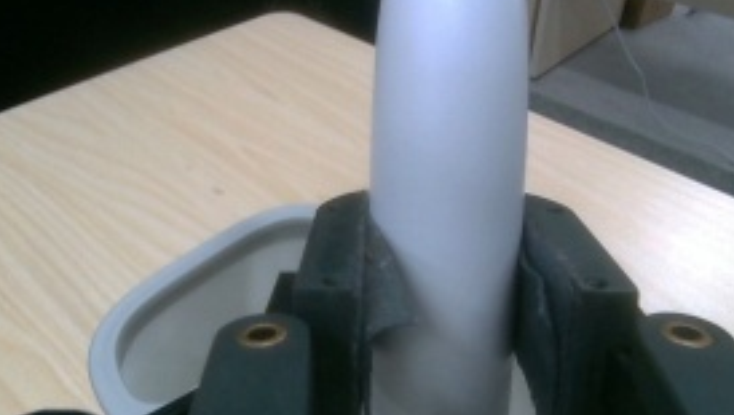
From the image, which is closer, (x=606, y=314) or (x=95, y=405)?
(x=606, y=314)

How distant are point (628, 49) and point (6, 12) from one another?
200.7 cm

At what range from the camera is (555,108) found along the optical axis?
180.6 centimetres

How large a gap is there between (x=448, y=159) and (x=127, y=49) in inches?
28.71

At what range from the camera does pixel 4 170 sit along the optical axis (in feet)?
1.219

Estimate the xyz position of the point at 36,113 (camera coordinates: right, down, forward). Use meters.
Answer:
(-0.237, -0.067, 0.422)

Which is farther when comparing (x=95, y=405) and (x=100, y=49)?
(x=100, y=49)

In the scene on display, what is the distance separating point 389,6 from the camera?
0.086m

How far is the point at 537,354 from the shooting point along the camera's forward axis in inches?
3.29

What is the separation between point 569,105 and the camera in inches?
71.41

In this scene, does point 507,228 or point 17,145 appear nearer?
point 507,228

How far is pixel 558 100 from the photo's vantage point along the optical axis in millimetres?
1841

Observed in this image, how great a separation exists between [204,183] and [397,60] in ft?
0.968

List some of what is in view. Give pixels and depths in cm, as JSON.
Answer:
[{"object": "handle", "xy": [448, 148], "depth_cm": 8.3}, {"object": "holder", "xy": [167, 322], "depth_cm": 14.9}]

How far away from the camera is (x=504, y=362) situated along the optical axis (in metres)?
0.093

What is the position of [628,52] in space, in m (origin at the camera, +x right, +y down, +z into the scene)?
(0.942, -0.559, 2.054)

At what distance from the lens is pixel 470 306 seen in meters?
0.088

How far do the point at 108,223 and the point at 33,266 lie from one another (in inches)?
1.70
